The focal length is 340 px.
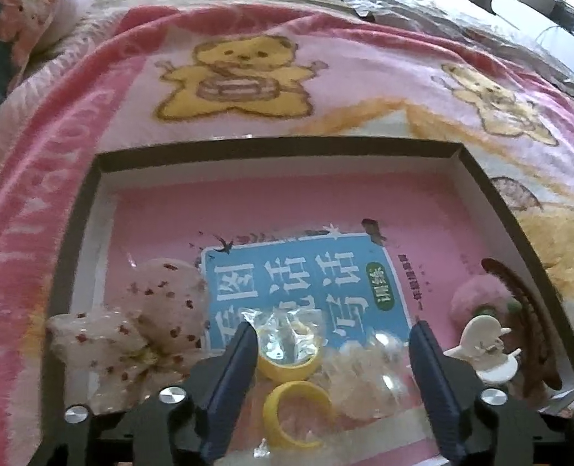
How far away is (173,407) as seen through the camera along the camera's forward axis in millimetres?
71

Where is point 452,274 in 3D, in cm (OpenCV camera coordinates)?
(11.7, 2.9, 22.1)

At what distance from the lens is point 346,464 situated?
14.2 centimetres

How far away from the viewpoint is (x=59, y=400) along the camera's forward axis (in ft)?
0.416

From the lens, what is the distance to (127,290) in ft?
0.532

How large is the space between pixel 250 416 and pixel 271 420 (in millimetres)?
23

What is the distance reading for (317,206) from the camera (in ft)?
0.818

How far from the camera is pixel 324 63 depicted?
1.330ft

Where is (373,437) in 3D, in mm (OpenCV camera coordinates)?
(43, 108, 152)

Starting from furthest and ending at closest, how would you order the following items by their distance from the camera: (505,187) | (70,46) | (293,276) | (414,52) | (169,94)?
(414,52)
(70,46)
(169,94)
(505,187)
(293,276)

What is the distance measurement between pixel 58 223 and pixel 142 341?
5.69 inches

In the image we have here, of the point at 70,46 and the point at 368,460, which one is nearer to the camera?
the point at 368,460

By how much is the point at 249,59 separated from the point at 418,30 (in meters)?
0.373

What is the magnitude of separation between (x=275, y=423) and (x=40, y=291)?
0.181 meters

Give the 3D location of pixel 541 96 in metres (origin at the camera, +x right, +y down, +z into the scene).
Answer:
(0.490, -0.284, 0.498)

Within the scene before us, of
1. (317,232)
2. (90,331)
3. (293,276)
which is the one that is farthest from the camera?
(317,232)

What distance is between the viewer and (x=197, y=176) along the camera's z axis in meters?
0.247

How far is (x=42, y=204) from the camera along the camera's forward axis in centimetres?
23.2

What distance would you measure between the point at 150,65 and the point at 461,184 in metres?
0.382

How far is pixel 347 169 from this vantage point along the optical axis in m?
0.265

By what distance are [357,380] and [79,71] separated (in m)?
0.444

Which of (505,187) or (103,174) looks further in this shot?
(505,187)

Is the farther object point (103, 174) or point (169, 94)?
point (169, 94)
